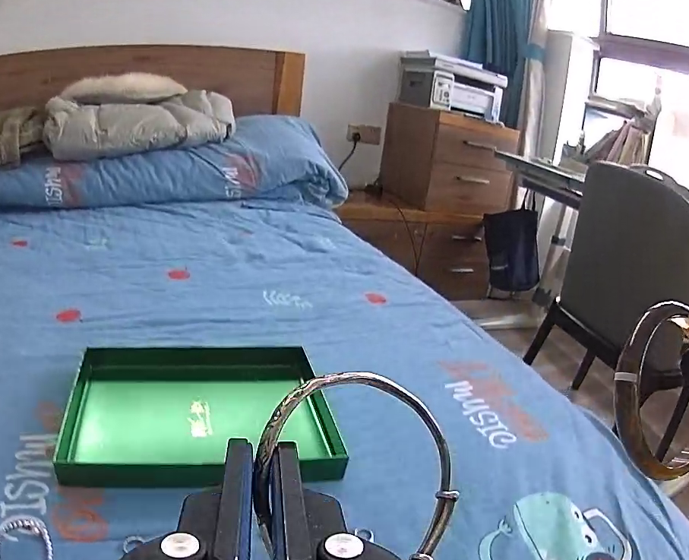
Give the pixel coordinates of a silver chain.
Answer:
(8, 558)

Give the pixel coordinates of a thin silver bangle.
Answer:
[434, 444]

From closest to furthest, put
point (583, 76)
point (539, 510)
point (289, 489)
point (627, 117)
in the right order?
point (289, 489) → point (539, 510) → point (627, 117) → point (583, 76)

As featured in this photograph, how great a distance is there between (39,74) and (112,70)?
0.29 meters

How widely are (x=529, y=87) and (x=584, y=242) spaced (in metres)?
1.21

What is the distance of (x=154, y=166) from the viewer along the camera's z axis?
128.6 centimetres

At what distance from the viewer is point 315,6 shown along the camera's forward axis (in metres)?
1.78

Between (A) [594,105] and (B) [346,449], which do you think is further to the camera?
(A) [594,105]

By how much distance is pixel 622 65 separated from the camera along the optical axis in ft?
6.16

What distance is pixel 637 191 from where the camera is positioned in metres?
0.95

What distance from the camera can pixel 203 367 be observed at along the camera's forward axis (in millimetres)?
602

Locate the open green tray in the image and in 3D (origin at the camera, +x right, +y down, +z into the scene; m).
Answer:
(99,421), at (-0.277, 0.160, 0.464)

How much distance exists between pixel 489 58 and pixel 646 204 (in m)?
1.45

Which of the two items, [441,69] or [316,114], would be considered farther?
[316,114]

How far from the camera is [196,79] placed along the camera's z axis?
5.421 ft

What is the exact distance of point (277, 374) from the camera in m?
0.62

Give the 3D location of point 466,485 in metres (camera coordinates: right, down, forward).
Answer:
(0.146, 0.226, 0.484)

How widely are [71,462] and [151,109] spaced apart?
1.21 meters

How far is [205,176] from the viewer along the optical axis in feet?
4.46

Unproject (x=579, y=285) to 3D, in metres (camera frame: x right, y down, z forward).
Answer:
(0.659, -0.001, 1.192)
